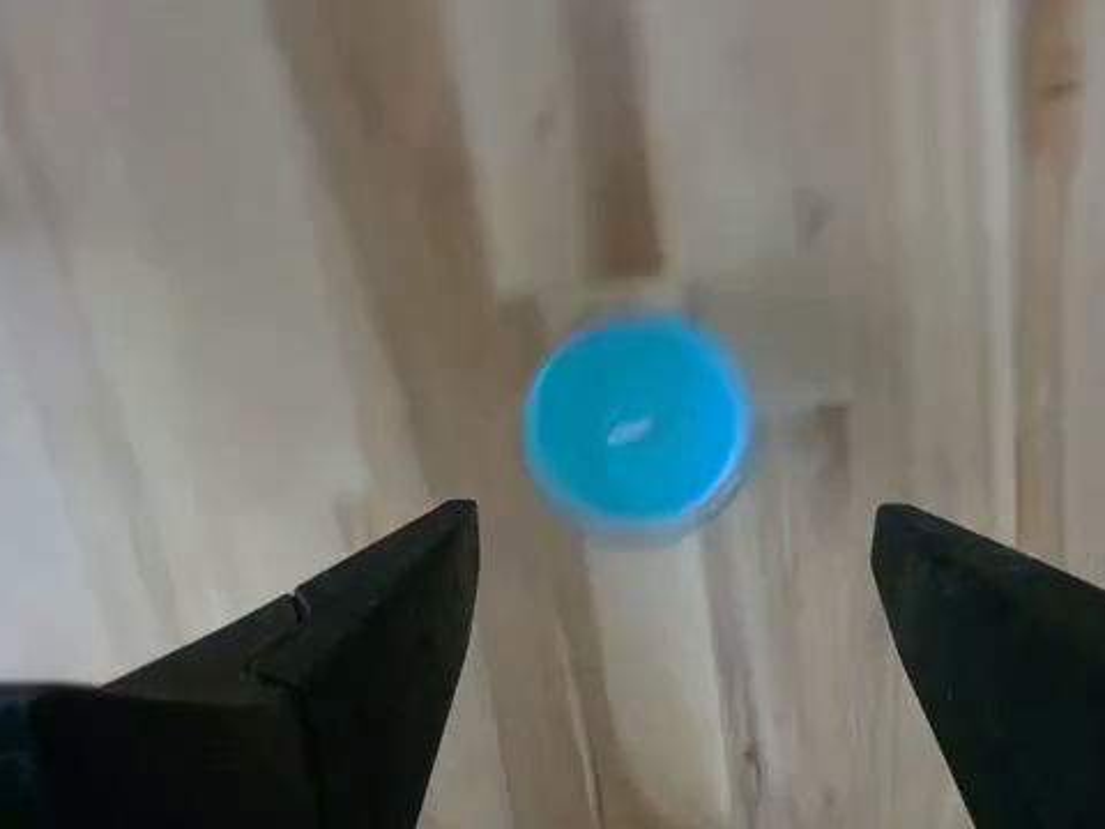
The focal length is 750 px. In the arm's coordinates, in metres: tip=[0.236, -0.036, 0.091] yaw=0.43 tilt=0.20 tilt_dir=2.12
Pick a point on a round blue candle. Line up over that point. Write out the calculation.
Round blue candle: at (636, 431)
Spot straight below the gripper: (665, 463)
Error right in the image: about -0.007 m
Error up in the image: about 0.007 m
Image right, in the arm's axes = (cos(yaw), sin(yaw)) = (cos(0.43), sin(0.43)) = (0.909, 0.417)
Image up, in the arm's axes = (-sin(yaw), cos(yaw)) = (-0.417, 0.909)
Move = error right * image right + error up * image up = -0.007 * (0.909, 0.417) + 0.007 * (-0.417, 0.909) = (-0.009, 0.003) m
Target = tip + move = (0.236, -0.036) + (-0.009, 0.003) = (0.227, -0.033) m
Distance to move = sqrt((-0.009)^2 + 0.003^2) = 0.009 m
Lined up before moving (within 0.02 m)? 0.009 < 0.02, so yes
